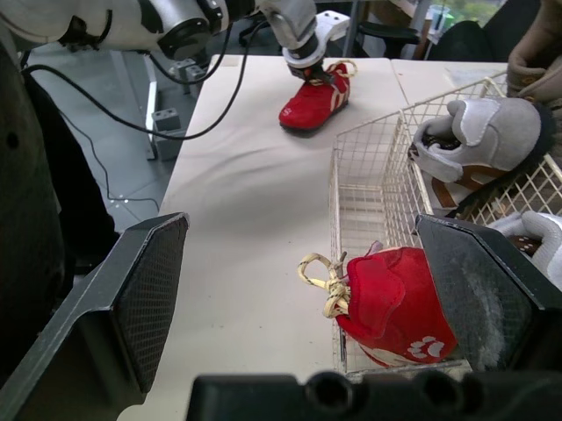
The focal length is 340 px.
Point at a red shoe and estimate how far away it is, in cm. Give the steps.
Position in the image: (317, 101)
Endpoints: (303, 83), (331, 116)
Apparent span = √((331 − 303)² + (116 − 83)²) = 43 px
Physical span ≈ 7.0 cm
Distance from the camera = focal length × physical span ÷ apparent span = 340 × 7.0 ÷ 43 = 55.3 cm
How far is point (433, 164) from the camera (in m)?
0.268
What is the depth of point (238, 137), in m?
0.526
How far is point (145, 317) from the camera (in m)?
0.069
